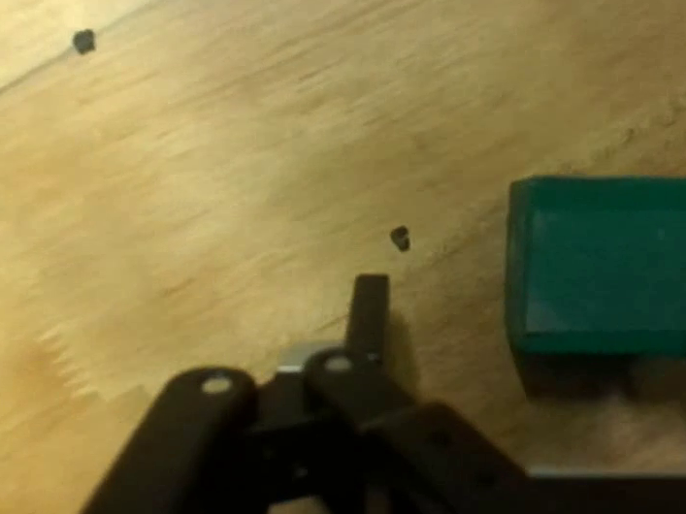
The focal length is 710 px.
the spot at pixel (2, 63) camera range = 18.8 cm
the spot at pixel (643, 401) range from camera = 16.9 cm
camera-to-spot at pixel (473, 34) distance = 17.6 cm
estimated depth of the spot at pixel (61, 489) = 18.6 cm
the spot at pixel (551, 372) observed depth = 17.2 cm
estimated depth of the spot at pixel (147, 231) = 18.4 cm
the spot at pixel (114, 244) distance from viewpoint = 18.5 cm
